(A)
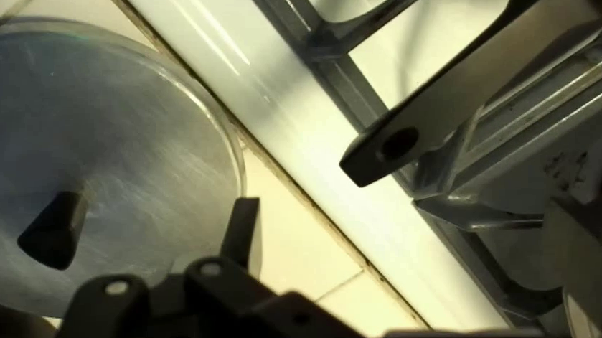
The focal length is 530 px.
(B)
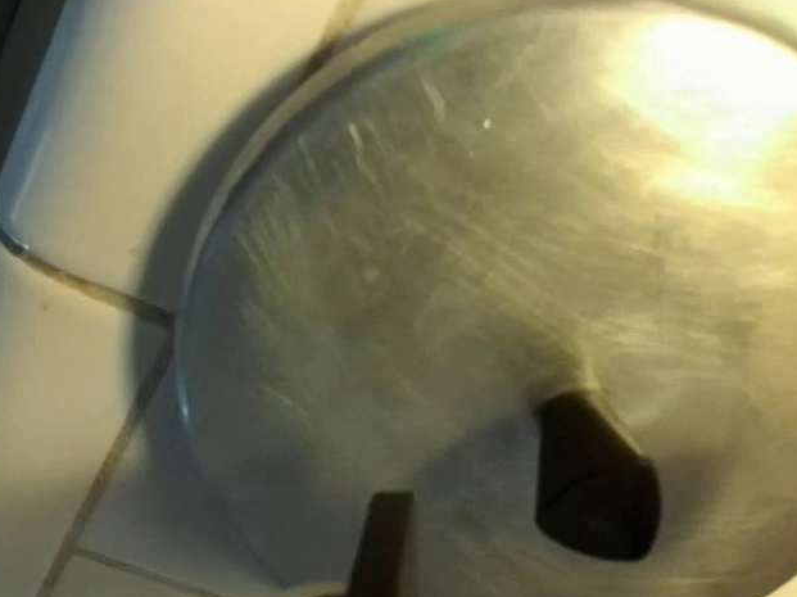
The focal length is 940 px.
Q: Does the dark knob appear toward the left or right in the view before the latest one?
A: left
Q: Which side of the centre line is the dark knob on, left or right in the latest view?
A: right
